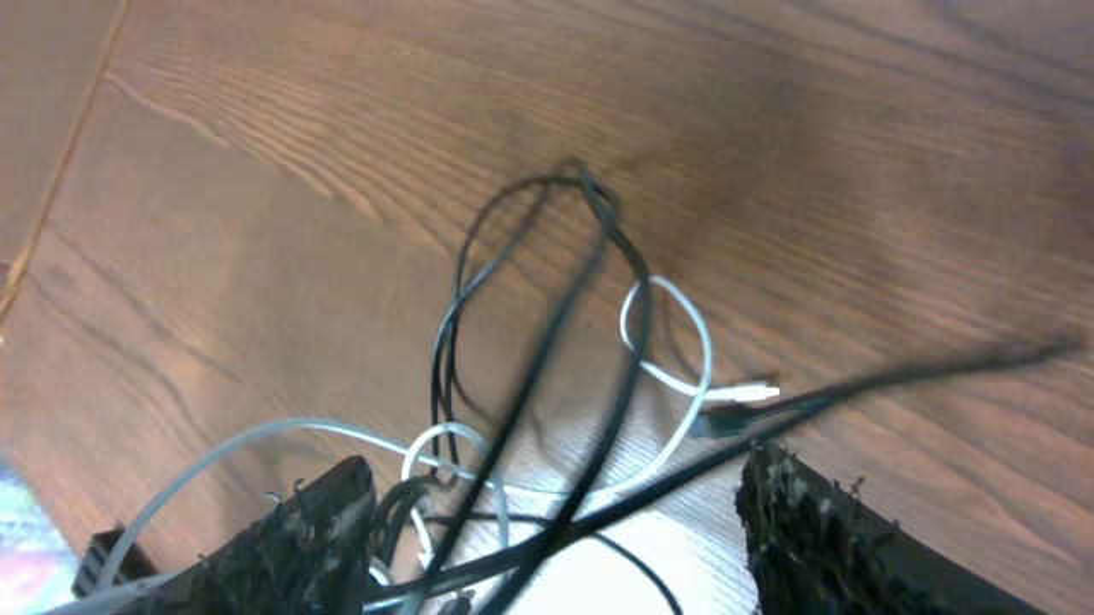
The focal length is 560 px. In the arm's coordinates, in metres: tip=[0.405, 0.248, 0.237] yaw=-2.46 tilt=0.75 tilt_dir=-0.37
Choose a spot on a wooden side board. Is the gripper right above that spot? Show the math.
Wooden side board: pixel (838, 144)
Going straight down, the gripper lands at: (725, 449)
Offset right in the picture ≈ 0.071 m
Offset up in the picture ≈ 0.167 m
Picture right, in the arm's axes = (cos(yaw), sin(yaw)) = (cos(-2.46), sin(-2.46)) = (-0.777, -0.630)
Picture up, in the arm's axes = (-sin(yaw), cos(yaw)) = (0.630, -0.777)
Move = offset right · picture right + offset up · picture up = 0.071 · (-0.777, -0.630) + 0.167 · (0.630, -0.777) = (0.050, -0.174) m
Target = tip + move = (0.405, 0.248) + (0.050, -0.174) = (0.455, 0.074) m
Length of the move = √(0.050² + (-0.174)²) = 0.181 m
Lined up (within 0.02 m)? 0.181 ≥ 0.02, so no
